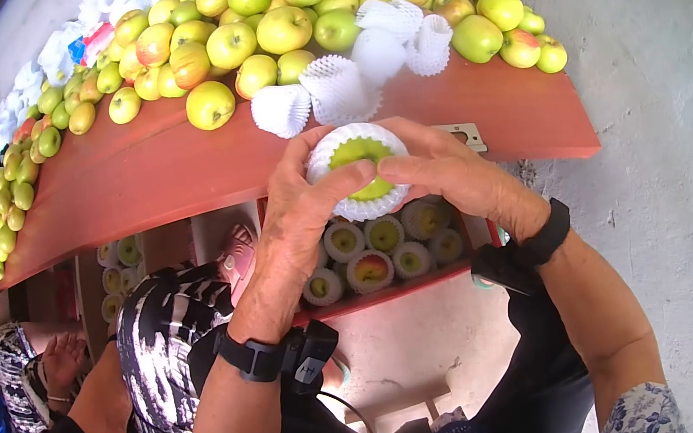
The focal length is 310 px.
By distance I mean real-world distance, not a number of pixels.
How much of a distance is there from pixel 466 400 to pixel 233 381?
2.125 feet

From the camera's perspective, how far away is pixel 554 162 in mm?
510

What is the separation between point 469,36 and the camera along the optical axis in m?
0.344

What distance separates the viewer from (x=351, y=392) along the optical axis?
0.664m

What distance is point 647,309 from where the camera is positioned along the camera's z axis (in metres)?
0.270

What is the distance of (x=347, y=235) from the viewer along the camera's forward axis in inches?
24.35

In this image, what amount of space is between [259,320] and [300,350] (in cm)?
5.3

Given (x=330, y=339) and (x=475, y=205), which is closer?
(x=475, y=205)

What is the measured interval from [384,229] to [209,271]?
358 mm

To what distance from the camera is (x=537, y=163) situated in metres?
0.576

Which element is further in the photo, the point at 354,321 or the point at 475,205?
the point at 354,321

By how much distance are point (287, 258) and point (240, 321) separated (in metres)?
0.065

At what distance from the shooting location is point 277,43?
0.338 meters

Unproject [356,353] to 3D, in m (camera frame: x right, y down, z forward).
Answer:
(0.018, 0.333, 0.690)

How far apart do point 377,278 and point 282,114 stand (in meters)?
0.382

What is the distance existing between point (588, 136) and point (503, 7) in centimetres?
23.5

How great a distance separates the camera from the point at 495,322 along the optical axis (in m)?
0.684

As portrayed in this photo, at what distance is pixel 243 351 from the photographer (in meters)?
0.212

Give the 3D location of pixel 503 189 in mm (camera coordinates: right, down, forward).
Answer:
(123, -24, 219)

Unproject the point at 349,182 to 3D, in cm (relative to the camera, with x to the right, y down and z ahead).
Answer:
(0.2, -2.5, 21.8)
